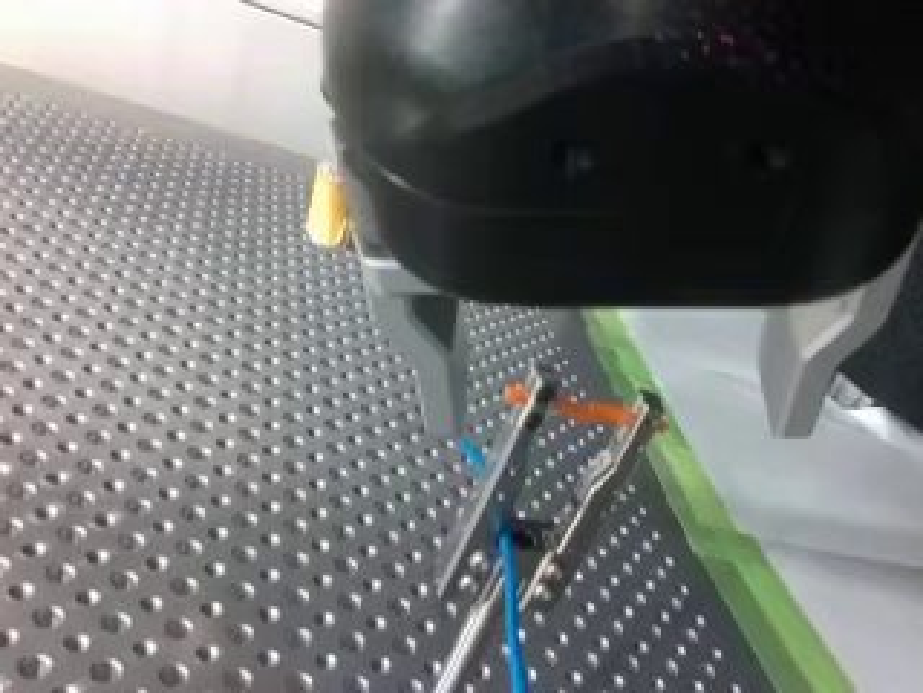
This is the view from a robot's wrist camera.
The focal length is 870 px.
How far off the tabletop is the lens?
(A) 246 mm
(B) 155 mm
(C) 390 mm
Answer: A
